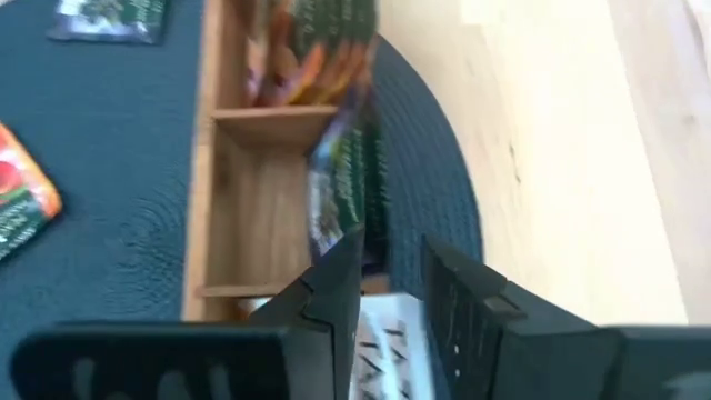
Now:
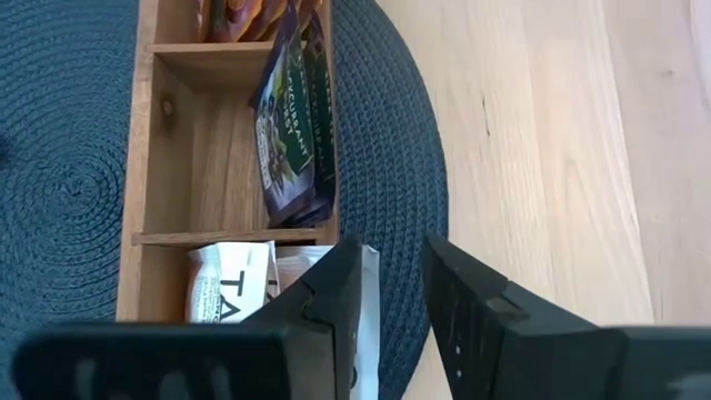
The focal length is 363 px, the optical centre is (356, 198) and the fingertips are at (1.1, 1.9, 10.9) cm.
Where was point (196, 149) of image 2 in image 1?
[243, 201]
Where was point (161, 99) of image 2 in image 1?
[217, 159]
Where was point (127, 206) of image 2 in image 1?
[190, 260]
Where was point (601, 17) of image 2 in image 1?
[620, 68]
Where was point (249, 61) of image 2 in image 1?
[301, 123]
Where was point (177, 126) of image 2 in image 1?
[229, 182]
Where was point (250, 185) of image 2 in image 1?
[294, 233]
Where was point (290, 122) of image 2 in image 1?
[344, 189]
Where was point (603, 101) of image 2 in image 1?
[628, 145]
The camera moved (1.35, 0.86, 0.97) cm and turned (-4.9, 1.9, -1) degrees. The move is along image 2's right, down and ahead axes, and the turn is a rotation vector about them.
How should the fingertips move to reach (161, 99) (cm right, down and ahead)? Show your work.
In image 1: (217, 159)
Lens distortion: small
Without the rotation = (217, 159) rotated by (4.9, -1.9, 1) degrees = (202, 124)
Disparity in x = 202 - 161 = 41 px
Pixels from centre = 202 - 356 = -154 px
Depth = (focal length * move right - pixels from centre * move ahead) / disparity = (363 * 1.35 - (-154) * 0.97) / 41 = (490.05 - (-149.38)) / 41 = 639.43 / 41 = 15.6 cm
Right of the camera = (x - centre x) * depth / focal length = (161 - 356) * 15.6 / 363 = -8.4 cm
Down from the camera = (y - centre y) * depth / focal length = (99 - 198) * 15.6 / 363 = -4.3 cm
Offset = (right, down, depth) - fingertips = (-8.4, -4.3, 15.6) - (1.1, 1.9, 10.9) = (-9.5, -6.2, 4.7) cm
Between the fingers? no
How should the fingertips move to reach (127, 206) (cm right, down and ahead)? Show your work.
In image 1: (190, 260)
Lens distortion: small
Without the rotation = (190, 260) rotated by (4.9, -1.9, 1) degrees = (176, 226)
Disparity in x = 176 - 127 = 49 px
Pixels from centre = 176 - 356 = -180 px
Depth = (focal length * move right - pixels from centre * move ahead) / disparity = (363 * 1.35 - (-180) * 0.97) / 49 = (490.05 - (-174.6)) / 49 = 664.65 / 49 = 13.6 cm
Right of the camera = (x - centre x) * depth / focal length = (127 - 356) * 13.6 / 363 = -8.6 cm
Down from the camera = (y - centre y) * depth / focal length = (206 - 198) * 13.6 / 363 = 0.3 cm
Offset = (right, down, depth) - fingertips = (-8.6, 0.3, 13.6) - (1.1, 1.9, 10.9) = (-9.7, -1.6, 2.7) cm
Between the fingers? no
